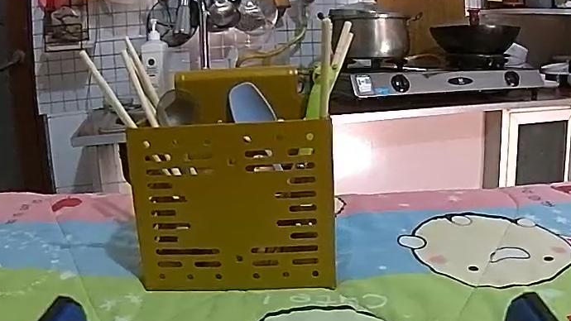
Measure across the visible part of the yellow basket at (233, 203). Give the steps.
True span ~ 15.1 cm
Edges: (135, 211), (334, 202)
Span in pixels = sqrt((334 - 135)**2 + (211 - 202)**2) = 199 px
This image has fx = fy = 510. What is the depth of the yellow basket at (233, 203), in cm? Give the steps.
Depth = focal length * true span / span in pixels = 510 * 15.1 / 199 = 38.7 cm
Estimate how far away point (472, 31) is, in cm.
155.9
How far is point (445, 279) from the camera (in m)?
0.368
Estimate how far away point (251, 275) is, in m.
0.383
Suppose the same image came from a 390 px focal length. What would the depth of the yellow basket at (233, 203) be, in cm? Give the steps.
Depth = focal length * true span / span in pixels = 390 * 15.1 / 199 = 29.6 cm
